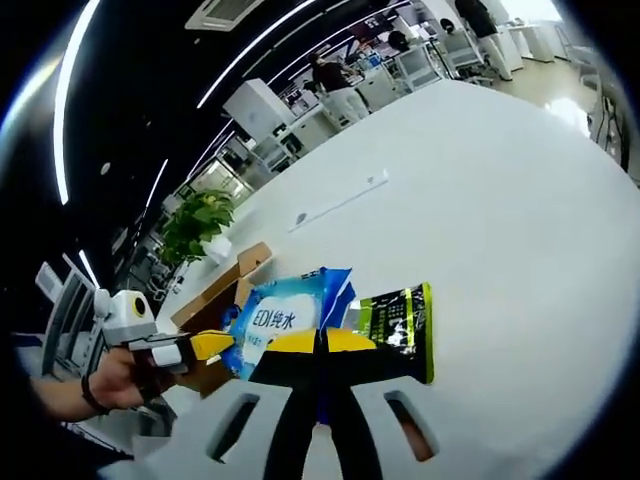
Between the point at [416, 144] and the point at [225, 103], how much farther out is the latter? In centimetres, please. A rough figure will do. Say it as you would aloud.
four hundred seven centimetres
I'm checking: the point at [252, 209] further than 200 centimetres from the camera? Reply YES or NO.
NO
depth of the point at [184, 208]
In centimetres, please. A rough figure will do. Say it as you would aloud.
sixty-six centimetres
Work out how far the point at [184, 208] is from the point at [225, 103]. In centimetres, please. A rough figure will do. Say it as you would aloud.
five hundred sixty-two centimetres
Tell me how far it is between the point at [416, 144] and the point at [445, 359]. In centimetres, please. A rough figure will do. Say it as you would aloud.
forty-five centimetres
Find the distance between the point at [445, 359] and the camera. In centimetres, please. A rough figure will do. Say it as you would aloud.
fifteen centimetres
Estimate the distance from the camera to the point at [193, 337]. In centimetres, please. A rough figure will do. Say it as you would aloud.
seventeen centimetres
